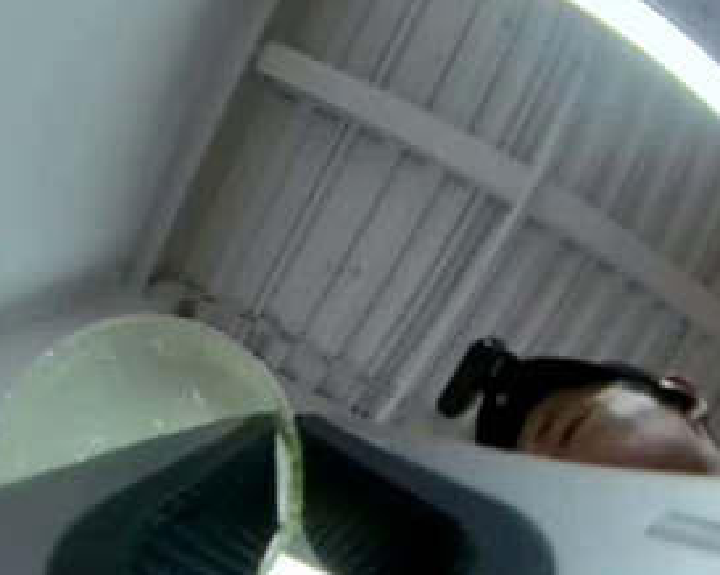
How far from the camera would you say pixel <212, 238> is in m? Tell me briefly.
Estimated at 1.91 meters.
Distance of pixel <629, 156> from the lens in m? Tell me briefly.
Its depth is about 1.84 meters.
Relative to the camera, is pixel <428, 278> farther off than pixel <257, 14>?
Yes
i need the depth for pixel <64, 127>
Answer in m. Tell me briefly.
The camera is 0.79 meters from pixel <64, 127>.
